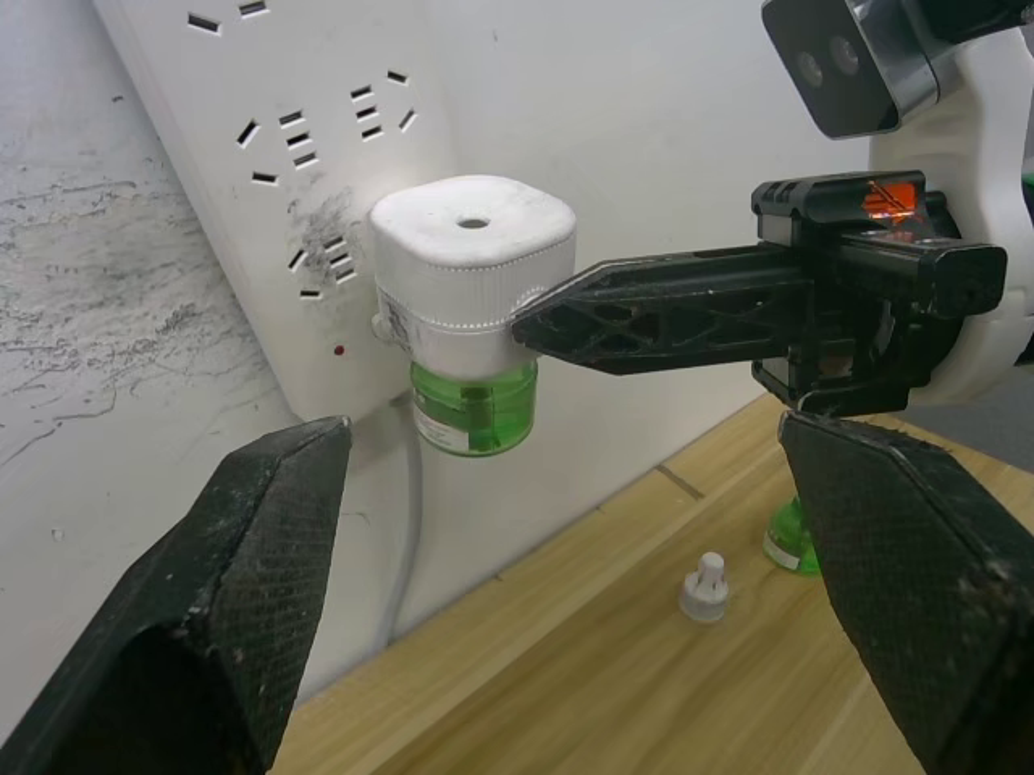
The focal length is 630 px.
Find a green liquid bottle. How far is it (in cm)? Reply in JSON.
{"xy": [472, 409], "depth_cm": 18.1}
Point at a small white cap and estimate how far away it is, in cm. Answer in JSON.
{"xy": [705, 585], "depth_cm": 35.5}
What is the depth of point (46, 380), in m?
0.186
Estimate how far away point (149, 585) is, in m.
0.060
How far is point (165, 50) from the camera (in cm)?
14.9
